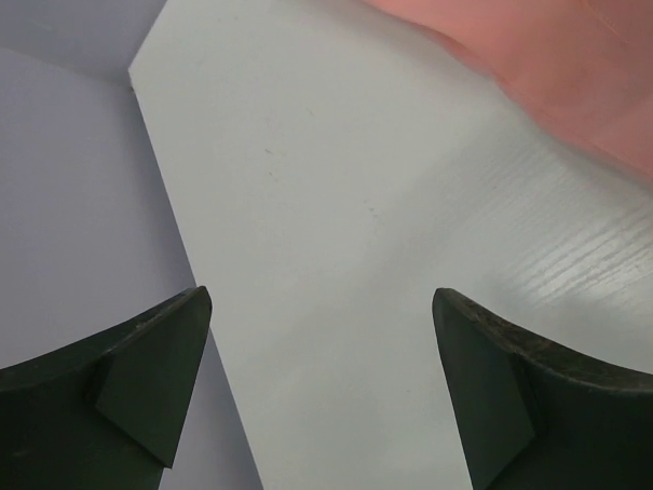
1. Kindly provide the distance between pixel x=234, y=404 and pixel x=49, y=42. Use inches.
I get 19.0 in.
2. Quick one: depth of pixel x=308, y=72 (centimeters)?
34.5 cm or so.
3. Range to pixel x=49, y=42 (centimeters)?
About 51.6 cm.
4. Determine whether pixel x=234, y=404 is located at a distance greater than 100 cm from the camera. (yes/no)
No
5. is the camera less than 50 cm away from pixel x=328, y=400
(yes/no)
Yes
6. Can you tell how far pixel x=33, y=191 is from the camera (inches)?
I'd say 16.0 in.
